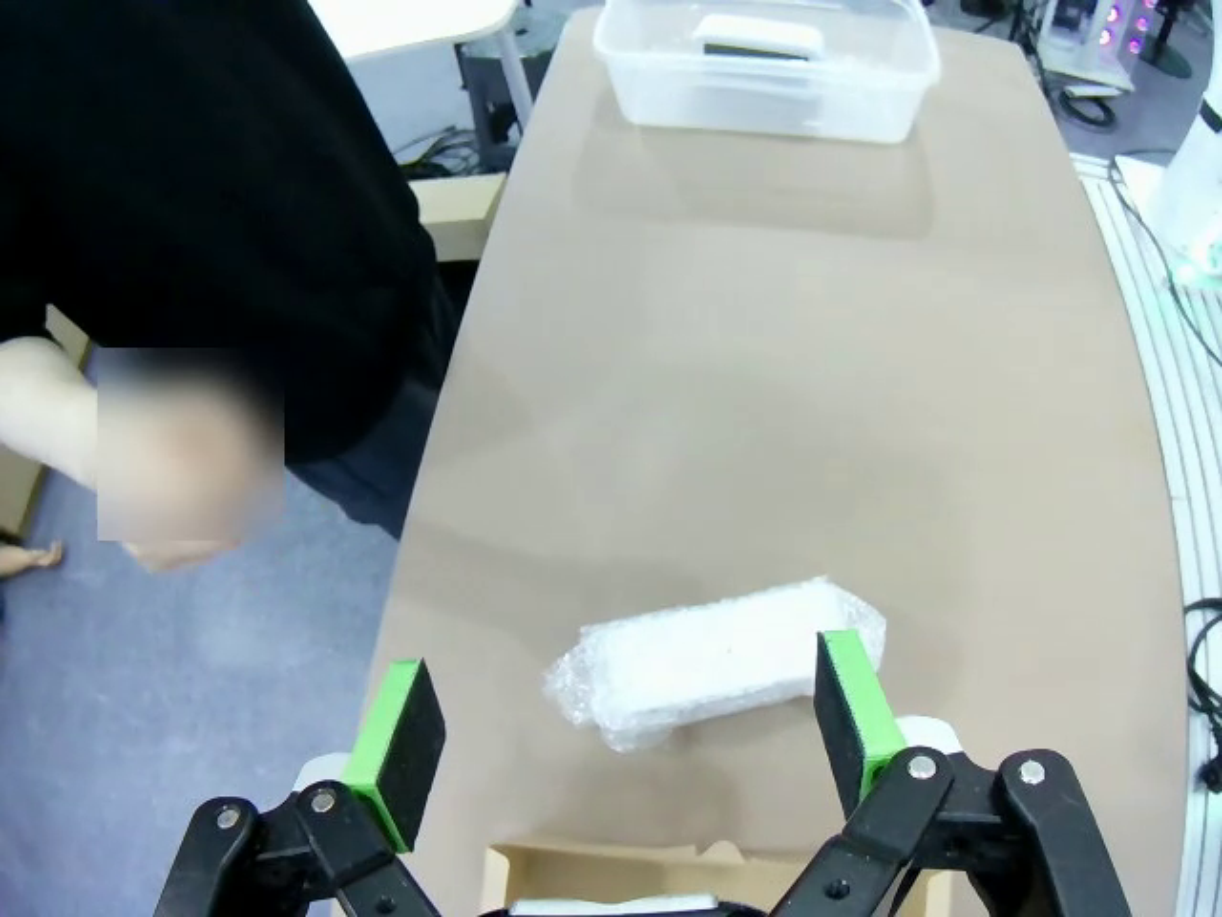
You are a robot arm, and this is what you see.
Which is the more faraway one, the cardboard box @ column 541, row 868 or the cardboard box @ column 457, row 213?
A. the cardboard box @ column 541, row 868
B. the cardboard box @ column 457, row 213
B
